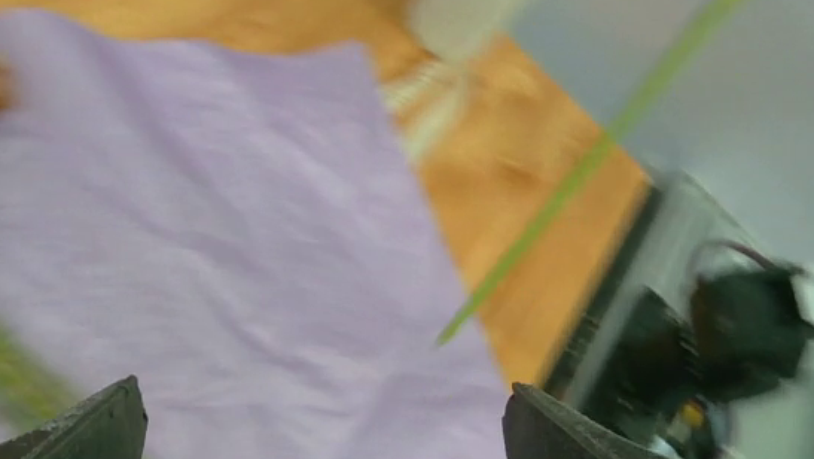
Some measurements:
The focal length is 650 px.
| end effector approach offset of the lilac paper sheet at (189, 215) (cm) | 24.6 |
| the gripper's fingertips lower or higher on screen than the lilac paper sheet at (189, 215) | lower |
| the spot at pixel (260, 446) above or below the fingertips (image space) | below |
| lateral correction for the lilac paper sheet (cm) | left: 9.4 |
